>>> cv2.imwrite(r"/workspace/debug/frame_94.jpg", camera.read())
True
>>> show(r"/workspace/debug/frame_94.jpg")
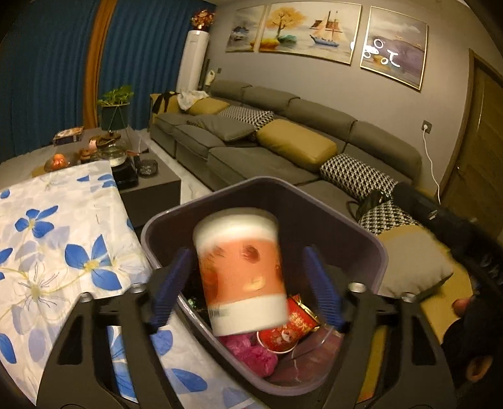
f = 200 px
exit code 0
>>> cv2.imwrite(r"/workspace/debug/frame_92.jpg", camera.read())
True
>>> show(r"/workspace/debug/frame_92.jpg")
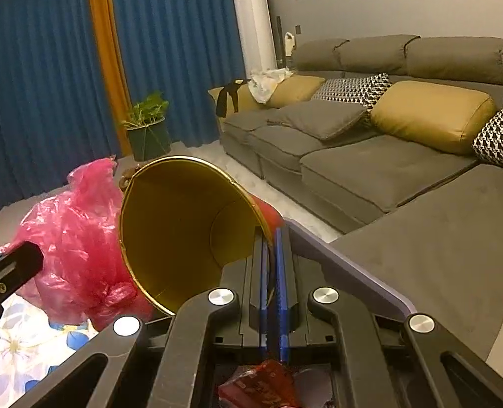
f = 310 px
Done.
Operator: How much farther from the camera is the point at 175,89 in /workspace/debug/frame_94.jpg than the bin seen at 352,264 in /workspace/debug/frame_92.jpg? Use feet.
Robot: 8.0 feet
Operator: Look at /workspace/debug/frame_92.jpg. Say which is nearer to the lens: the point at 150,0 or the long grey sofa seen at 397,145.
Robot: the long grey sofa seen at 397,145
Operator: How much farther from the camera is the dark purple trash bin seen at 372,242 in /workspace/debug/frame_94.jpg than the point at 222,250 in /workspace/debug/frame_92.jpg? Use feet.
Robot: 0.2 feet
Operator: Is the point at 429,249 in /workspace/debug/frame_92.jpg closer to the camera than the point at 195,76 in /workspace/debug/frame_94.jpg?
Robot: yes
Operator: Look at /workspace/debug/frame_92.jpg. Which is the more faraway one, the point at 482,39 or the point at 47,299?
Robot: the point at 482,39
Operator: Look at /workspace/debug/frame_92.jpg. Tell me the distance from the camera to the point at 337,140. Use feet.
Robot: 5.0 feet
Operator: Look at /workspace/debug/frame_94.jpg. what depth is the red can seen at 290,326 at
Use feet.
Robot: 0.7 feet
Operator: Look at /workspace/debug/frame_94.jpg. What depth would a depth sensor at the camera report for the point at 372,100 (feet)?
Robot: 4.3 feet
